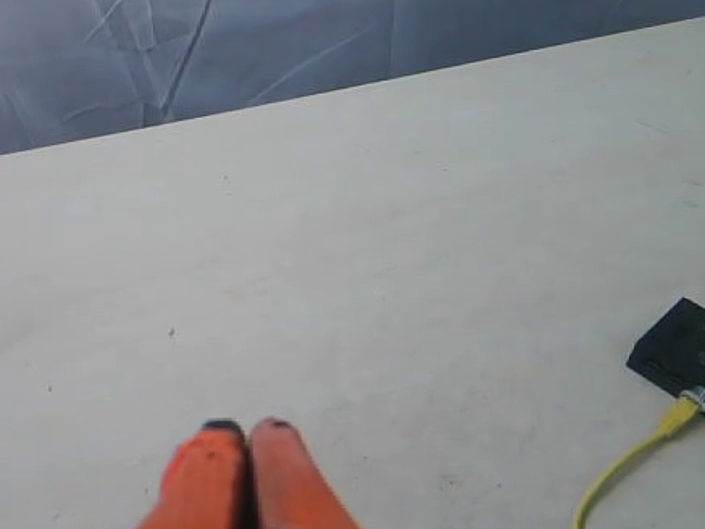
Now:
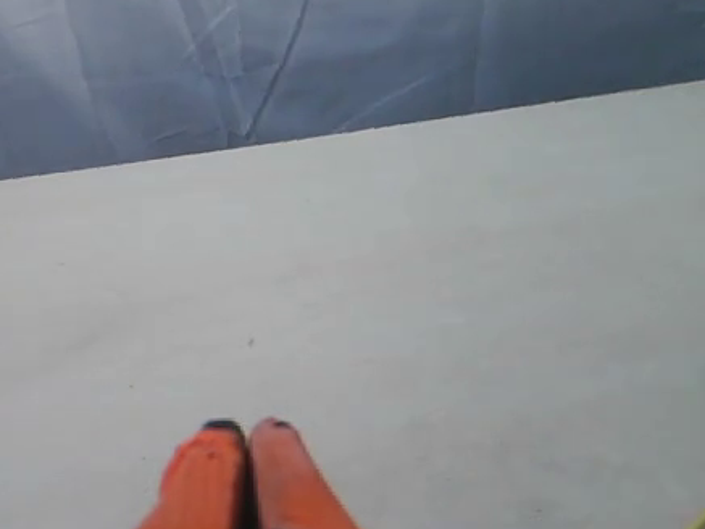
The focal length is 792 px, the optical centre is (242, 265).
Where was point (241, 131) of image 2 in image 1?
[157, 103]
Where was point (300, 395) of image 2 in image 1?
[222, 382]
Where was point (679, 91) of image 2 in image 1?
[585, 49]
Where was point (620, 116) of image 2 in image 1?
[528, 78]
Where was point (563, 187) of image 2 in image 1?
[474, 154]
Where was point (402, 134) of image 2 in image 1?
[318, 105]
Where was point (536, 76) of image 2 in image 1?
[450, 36]
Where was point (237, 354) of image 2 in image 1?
[159, 343]
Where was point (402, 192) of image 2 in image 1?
[319, 166]
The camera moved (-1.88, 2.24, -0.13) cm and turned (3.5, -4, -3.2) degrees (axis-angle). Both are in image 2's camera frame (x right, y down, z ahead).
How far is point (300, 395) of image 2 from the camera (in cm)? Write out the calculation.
Same point in image 1: (222, 382)
Lens distortion: small
With the camera's turn undone = (222, 382) rotated by (-3.5, 4, 3.2) degrees = (269, 432)
Disparity in y = 432 - 395 = 37 px
Pixels from centre = 432 - 265 = 167 px
Depth = (focal length * move down - pixels from centre * move ahead) / disparity = (792 * 2.24 - 167 * (-0.13)) / 37 = (1774.08 - (-21.71)) / 37 = 1795.79 / 37 = 48.5 cm
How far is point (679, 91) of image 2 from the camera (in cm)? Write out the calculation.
Same point in image 1: (585, 49)
Lens distortion: small
With the camera's turn undone = (585, 49) rotated by (-3.5, 4, 3.2) degrees = (658, 115)
Disparity in y = 115 - 91 = 24 px
Pixels from centre = 115 - 265 = -150 px
Depth = (focal length * move down - pixels from centre * move ahead) / disparity = (792 * 2.24 - (-150) * (-0.13)) / 24 = (1774.08 - 19.5) / 24 = 1754.58 / 24 = 73.1 cm
